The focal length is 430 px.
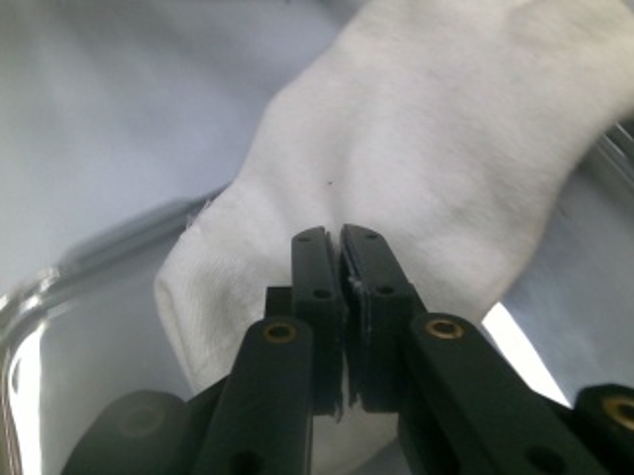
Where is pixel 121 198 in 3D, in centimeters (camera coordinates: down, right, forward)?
(-1.2, -6.3, 13.6)

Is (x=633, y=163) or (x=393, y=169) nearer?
(x=393, y=169)

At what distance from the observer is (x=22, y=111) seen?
0.155 metres

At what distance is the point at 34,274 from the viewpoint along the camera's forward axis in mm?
128

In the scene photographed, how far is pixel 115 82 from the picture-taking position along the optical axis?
0.511 ft

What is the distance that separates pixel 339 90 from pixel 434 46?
2.5cm

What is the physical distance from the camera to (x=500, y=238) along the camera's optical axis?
9.3 cm

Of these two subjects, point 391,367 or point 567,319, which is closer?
point 391,367

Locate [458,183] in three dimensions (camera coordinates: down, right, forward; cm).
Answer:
(-1.2, 3.1, 9.5)

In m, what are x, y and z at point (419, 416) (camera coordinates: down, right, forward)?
(0.026, 0.015, 0.063)

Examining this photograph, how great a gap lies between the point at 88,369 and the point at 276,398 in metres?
0.088

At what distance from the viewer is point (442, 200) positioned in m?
0.095

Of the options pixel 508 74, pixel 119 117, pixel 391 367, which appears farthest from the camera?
pixel 119 117

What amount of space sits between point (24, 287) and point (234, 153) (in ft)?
0.249

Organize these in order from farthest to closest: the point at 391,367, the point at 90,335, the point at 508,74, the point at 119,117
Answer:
1. the point at 119,117
2. the point at 90,335
3. the point at 508,74
4. the point at 391,367

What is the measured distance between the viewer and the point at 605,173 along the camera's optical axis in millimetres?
122

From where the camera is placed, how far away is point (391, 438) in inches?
3.32

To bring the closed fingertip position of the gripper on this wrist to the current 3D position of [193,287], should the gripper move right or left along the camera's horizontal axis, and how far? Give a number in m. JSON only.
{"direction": "left", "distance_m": 0.031}

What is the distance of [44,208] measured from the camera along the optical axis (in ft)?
0.451

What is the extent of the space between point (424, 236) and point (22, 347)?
113 millimetres

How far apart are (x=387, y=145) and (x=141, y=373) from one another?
0.285 ft

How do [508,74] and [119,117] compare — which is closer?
[508,74]

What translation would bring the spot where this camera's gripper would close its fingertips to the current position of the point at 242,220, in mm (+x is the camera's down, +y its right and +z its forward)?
(-10, -21, -9)

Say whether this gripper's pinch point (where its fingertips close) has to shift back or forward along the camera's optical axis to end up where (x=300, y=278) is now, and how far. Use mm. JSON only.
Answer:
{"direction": "back", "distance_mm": 38}

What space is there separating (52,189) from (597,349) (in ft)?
0.544

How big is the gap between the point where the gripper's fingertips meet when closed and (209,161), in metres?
0.055

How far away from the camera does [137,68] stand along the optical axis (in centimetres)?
15.7
